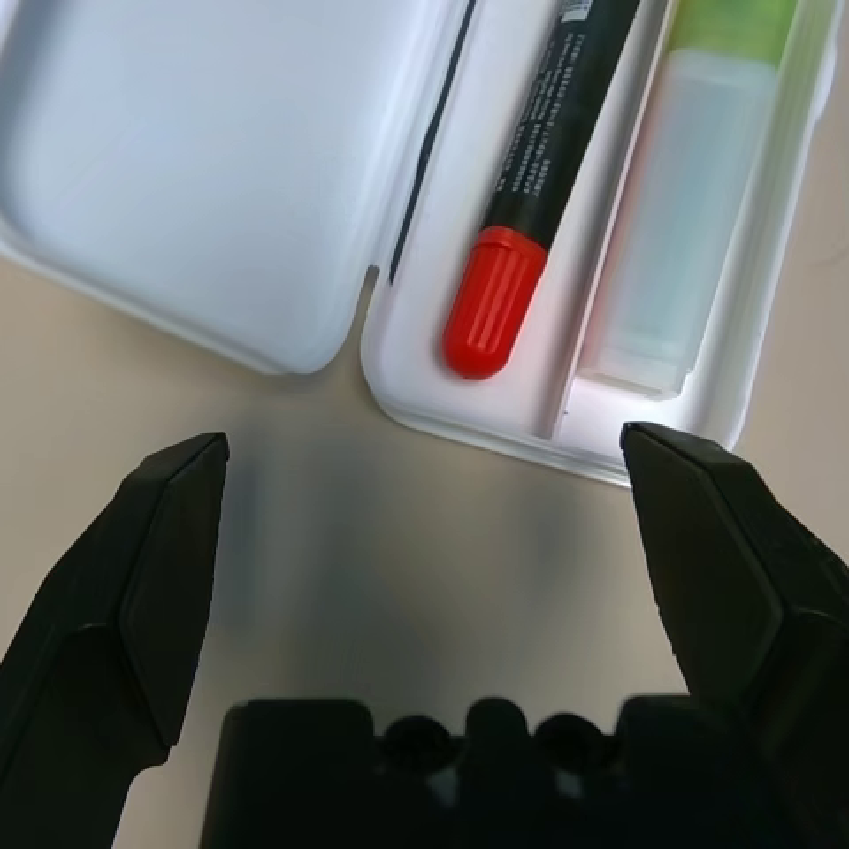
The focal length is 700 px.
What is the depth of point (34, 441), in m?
0.177
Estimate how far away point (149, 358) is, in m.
0.178
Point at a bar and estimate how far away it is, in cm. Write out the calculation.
Location: (678, 282)
Edges: (632, 172), (742, 204)
Size in the image = √((742 − 632)² + (204 − 172)²) = 115 px
True size ≈ 2.6 cm
Depth = focal length × true size ÷ size in the image = 700 × 2.6 ÷ 115 = 15.8 cm
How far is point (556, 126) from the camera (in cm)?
16.2
